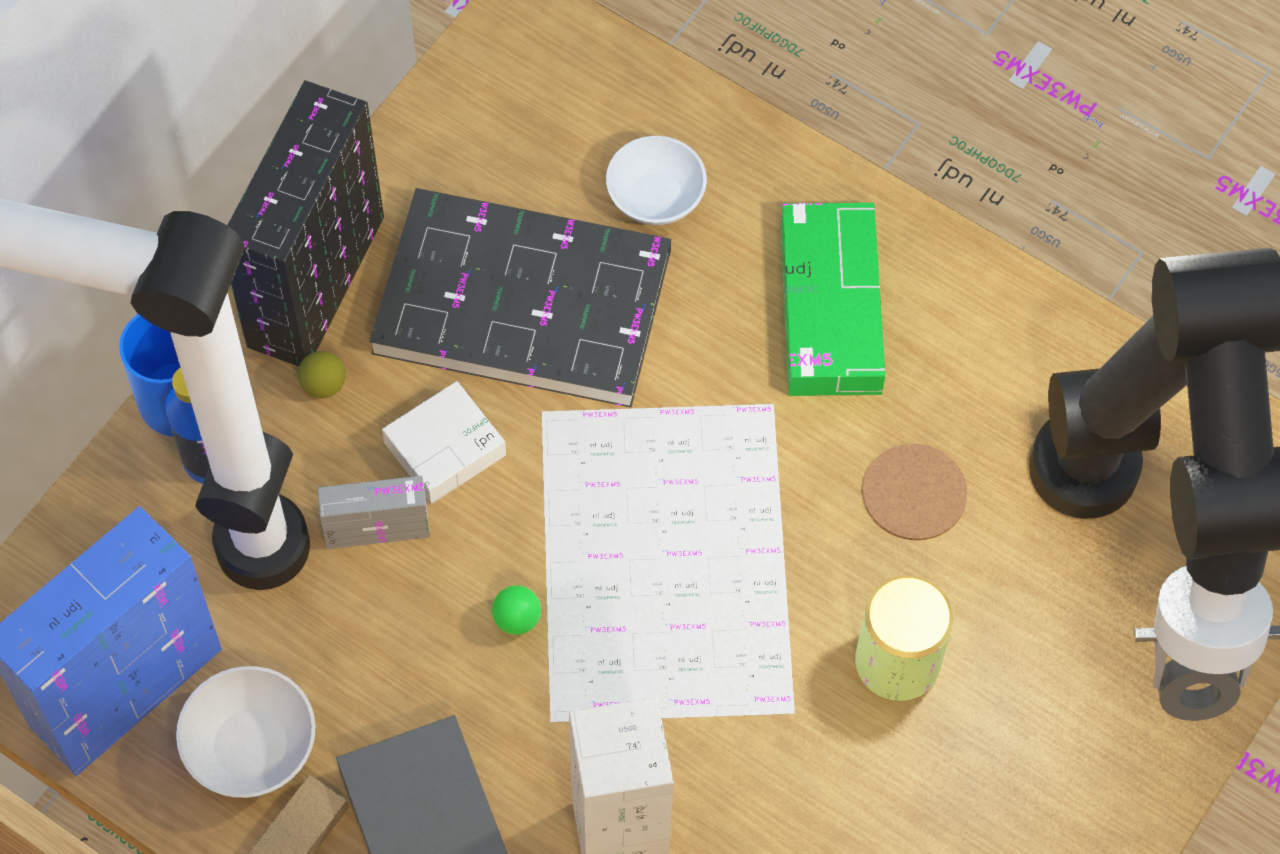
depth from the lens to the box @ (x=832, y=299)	2.57 meters
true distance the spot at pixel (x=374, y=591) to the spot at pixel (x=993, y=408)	0.58 meters
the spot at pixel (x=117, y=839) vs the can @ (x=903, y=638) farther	The spot at pixel (x=117, y=839)
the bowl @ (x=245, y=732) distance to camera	2.42 meters
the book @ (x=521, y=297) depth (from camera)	2.59 meters
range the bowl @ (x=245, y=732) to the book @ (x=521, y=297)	0.47 meters
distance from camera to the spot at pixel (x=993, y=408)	2.57 meters
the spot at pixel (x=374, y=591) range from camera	2.49 meters
